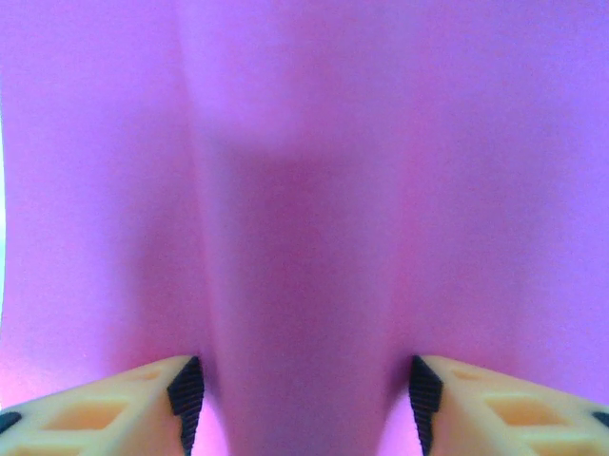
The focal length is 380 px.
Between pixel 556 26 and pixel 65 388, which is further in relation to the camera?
pixel 65 388

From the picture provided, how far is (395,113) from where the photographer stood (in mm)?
73

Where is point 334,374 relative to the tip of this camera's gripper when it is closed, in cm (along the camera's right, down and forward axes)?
(0.6, -0.3, -0.8)

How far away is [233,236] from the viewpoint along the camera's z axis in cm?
7.7

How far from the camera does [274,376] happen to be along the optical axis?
8.5 cm

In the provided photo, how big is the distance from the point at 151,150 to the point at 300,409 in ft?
0.218

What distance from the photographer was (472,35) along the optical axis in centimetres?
7.1

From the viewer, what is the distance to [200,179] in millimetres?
77

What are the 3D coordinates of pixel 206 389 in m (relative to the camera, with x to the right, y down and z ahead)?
(-0.024, 0.039, 0.093)

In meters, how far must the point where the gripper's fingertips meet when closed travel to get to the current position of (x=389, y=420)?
0.025

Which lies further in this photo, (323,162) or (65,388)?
(65,388)

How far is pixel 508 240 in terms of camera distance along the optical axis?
82mm

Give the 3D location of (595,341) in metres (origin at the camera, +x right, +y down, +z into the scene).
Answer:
(0.071, 0.027, 0.090)

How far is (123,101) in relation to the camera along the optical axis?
0.243 ft

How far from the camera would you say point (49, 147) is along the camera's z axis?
78 mm

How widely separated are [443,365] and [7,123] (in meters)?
0.106

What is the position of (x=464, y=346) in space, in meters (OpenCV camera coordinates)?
(0.038, 0.027, 0.089)

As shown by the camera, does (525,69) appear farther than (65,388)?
No

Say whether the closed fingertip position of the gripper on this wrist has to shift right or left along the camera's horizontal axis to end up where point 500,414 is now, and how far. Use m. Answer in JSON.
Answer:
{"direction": "right", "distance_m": 0.037}

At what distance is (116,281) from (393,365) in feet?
0.222

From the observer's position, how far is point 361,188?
0.246 feet

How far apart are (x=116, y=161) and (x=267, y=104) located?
0.112ft

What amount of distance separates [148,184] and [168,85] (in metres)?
0.020
